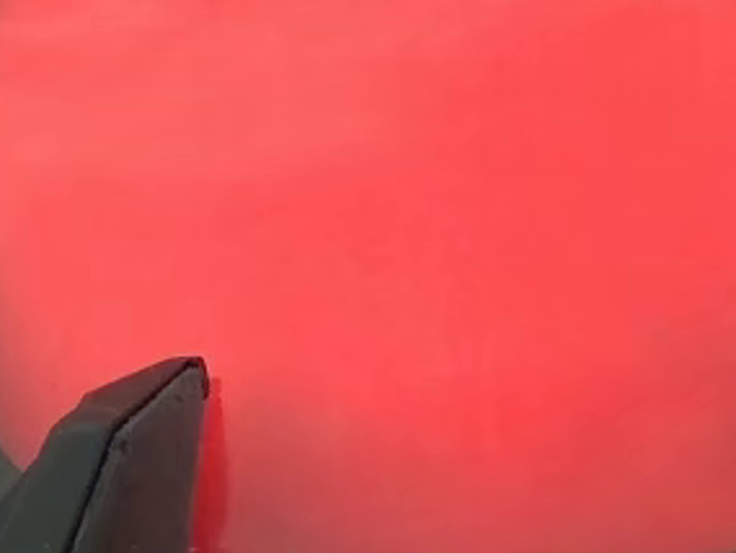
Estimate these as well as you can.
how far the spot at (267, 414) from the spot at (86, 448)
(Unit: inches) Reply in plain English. I get 1.5 in.
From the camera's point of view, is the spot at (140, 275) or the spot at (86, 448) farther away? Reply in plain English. The spot at (140, 275) is the more distant one.
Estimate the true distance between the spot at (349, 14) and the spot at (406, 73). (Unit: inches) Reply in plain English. 0.6 in
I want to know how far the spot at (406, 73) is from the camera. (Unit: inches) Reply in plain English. Around 6.1 in.
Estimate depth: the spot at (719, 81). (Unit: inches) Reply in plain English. Approximately 5.6 in.
